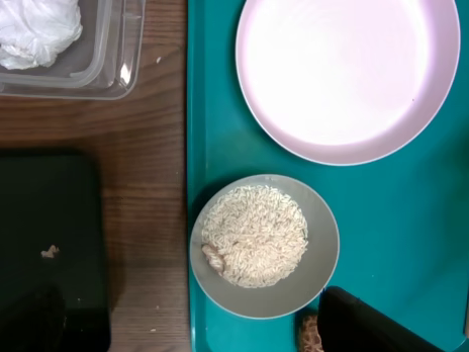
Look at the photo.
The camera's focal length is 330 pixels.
With respect to the gripper tips, the lateral displacement of the pale pink plate located at 348,62 is 0.136 metres to the right.
With respect to the gripper tips, the lateral displacement of the teal tray located at 401,198 is 0.198 metres to the right.
The axial distance from the jaws to the teal tray located at 401,198 is 0.201 metres.
In the gripper's frame, the pale pink plate located at 348,62 sits relative to its pointing line, up or down, at 0.042 metres up.
To be level with the pale pink plate located at 348,62, the gripper must still advance 0.233 metres.
